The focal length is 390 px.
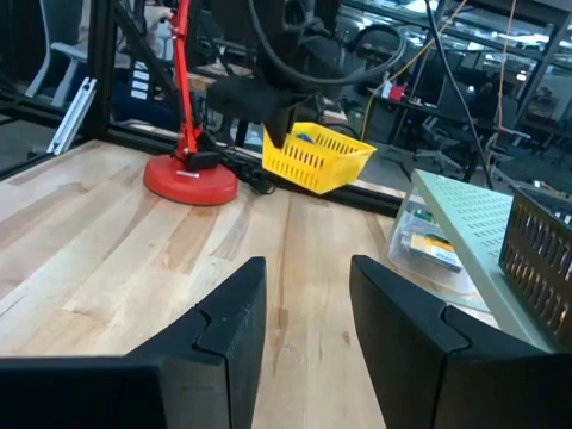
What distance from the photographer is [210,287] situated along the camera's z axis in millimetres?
407

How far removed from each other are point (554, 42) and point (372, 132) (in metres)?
2.090

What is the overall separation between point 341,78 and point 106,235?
31.0 cm

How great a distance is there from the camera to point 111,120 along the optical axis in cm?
71.7

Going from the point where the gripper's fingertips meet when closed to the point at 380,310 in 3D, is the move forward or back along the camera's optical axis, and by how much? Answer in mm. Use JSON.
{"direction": "back", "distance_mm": 24}

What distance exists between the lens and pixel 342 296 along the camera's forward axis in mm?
458

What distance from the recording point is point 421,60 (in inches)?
143.23

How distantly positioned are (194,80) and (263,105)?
139.6 centimetres

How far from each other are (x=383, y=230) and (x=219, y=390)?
0.633 metres

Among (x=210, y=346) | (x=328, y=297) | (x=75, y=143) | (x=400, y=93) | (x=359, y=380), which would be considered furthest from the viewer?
(x=400, y=93)

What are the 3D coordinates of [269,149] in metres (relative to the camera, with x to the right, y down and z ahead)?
(-0.020, -0.081, 0.481)

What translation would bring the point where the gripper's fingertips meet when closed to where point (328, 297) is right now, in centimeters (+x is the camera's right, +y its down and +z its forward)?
(4.0, 7.8, 33.9)

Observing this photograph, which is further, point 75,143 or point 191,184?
point 75,143

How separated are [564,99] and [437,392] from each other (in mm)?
4982

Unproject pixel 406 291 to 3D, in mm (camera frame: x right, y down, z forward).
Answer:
(26, 16, 83)

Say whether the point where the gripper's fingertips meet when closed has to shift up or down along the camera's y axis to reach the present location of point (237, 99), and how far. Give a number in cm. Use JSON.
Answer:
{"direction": "up", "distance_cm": 12.4}

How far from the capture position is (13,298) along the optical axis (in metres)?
0.323

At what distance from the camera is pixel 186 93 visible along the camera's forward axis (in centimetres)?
60.5

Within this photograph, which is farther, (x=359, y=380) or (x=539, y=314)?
(x=359, y=380)

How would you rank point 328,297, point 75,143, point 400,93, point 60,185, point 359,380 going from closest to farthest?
1. point 359,380
2. point 328,297
3. point 60,185
4. point 75,143
5. point 400,93

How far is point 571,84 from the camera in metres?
3.945

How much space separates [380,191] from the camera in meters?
0.816

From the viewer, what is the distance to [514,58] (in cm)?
403.1

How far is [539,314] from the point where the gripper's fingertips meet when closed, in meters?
0.158

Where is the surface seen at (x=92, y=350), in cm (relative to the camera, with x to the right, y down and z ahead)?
(-15.1, 10.6, 29.9)

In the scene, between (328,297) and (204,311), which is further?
(328,297)

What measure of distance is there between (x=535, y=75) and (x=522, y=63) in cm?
18.8
